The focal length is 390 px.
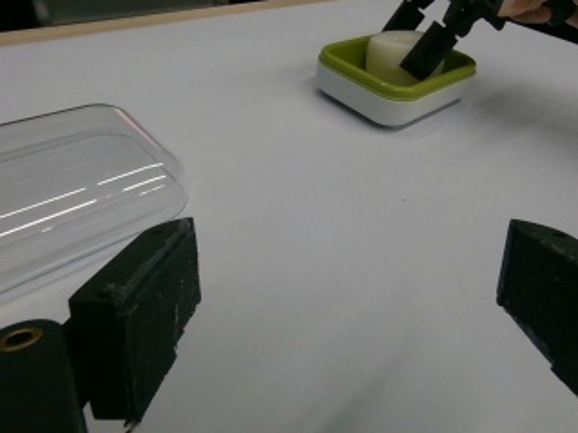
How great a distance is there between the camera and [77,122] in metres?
0.269

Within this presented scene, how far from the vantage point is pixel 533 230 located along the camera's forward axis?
87 millimetres

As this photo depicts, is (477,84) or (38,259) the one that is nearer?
(38,259)

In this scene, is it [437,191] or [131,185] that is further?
[437,191]

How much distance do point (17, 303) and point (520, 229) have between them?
0.194 metres

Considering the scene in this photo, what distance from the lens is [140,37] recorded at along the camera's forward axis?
0.382 metres

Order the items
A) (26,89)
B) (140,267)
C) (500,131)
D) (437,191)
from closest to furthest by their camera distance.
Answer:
1. (140,267)
2. (437,191)
3. (26,89)
4. (500,131)

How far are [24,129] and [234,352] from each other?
0.667ft

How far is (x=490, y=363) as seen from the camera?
6.82 inches

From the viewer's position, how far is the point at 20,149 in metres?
0.246

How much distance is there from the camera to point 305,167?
0.263 metres

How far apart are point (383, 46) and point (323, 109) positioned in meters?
0.071

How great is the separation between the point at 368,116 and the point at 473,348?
189mm

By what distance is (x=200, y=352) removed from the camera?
0.547ft

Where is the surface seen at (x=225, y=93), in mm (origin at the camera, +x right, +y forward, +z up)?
(-51, 323, 100)

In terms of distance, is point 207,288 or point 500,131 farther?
point 500,131

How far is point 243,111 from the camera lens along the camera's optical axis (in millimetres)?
305

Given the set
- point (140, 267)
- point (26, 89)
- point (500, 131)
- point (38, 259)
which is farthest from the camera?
point (500, 131)

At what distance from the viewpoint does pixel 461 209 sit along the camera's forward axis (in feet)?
0.811

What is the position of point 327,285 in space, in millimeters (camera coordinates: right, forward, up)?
(19, 196, -34)

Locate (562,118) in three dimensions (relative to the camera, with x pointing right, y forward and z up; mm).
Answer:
(264, 359, 94)

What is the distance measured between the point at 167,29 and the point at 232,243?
29.2cm

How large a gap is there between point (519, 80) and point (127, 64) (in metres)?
0.395
